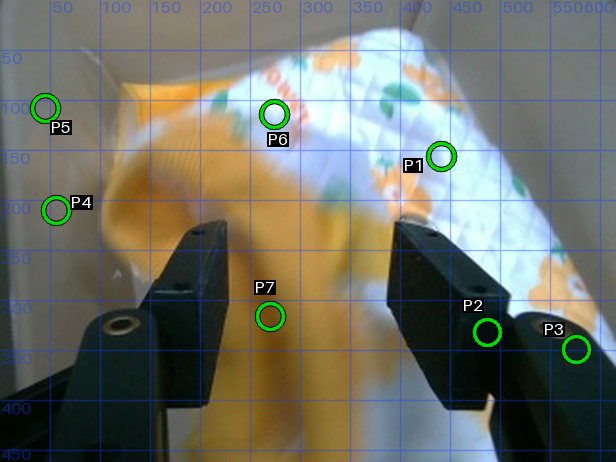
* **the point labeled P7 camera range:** 113 millimeters
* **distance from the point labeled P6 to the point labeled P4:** 78 millimeters
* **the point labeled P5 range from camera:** 126 millimeters
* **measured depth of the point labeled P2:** 75 millimeters
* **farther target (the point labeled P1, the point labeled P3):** The point labeled P1
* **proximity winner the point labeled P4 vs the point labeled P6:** The point labeled P4
